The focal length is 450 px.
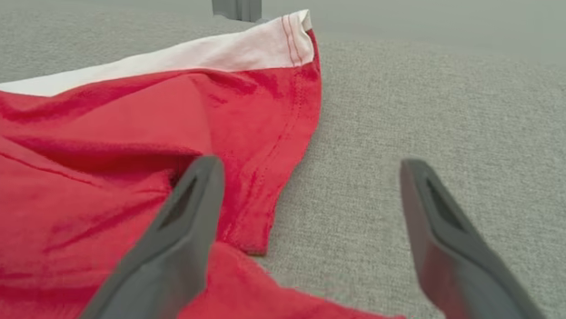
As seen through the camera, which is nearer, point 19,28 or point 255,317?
point 255,317

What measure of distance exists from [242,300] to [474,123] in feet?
0.595

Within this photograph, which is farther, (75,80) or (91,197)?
(75,80)

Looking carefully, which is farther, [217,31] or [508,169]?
[217,31]

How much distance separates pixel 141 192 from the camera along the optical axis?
0.165 metres

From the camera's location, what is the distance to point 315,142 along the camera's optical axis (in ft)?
0.789

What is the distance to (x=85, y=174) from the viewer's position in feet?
0.549

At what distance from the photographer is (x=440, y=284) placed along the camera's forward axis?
0.083 metres

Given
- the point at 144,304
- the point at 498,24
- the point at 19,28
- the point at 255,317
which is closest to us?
the point at 144,304

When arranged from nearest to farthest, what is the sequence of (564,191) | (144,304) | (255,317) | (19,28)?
(144,304)
(255,317)
(564,191)
(19,28)

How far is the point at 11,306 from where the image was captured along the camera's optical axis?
14.6 centimetres

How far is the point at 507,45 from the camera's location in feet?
2.029

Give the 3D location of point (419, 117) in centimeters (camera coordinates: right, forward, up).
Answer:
(8.1, 26.3, 2.5)

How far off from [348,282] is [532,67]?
0.844 ft

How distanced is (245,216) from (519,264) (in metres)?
0.116

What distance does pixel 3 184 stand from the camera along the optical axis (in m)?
0.147

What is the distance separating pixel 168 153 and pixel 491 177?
6.21 inches

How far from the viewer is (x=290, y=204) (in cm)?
20.8

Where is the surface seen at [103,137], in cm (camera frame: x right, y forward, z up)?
(-6.9, 17.5, 0.9)

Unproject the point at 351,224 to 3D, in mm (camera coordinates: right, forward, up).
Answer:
(30, 200, -29)

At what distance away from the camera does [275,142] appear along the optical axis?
0.749 ft

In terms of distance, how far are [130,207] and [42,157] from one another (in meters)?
0.039

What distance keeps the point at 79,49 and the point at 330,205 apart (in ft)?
0.715
